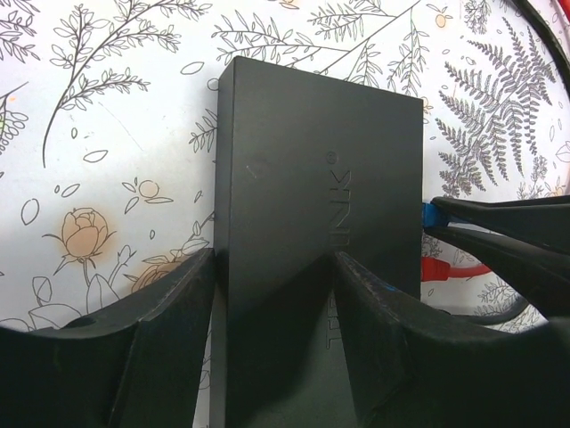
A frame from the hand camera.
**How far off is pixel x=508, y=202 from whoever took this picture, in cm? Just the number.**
16.2

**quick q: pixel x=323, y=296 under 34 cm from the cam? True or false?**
true

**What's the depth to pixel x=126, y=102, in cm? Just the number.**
14.4

